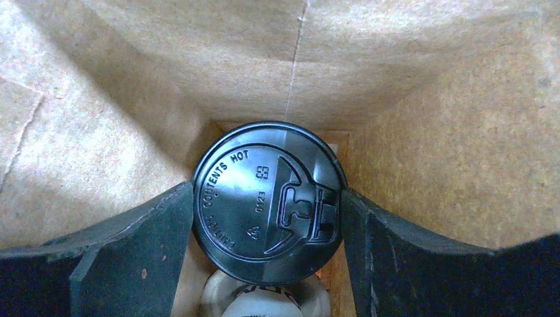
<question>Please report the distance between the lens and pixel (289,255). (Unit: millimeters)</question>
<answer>~139 millimeters</answer>
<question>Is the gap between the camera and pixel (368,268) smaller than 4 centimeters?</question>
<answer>no</answer>
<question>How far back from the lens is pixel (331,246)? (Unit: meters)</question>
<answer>~0.139 meters</answer>
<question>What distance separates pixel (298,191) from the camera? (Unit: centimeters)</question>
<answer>~14.3 centimeters</answer>
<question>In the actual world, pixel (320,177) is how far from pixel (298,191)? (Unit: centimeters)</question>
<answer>~1.3 centimeters</answer>
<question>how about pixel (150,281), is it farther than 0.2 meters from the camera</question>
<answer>no</answer>
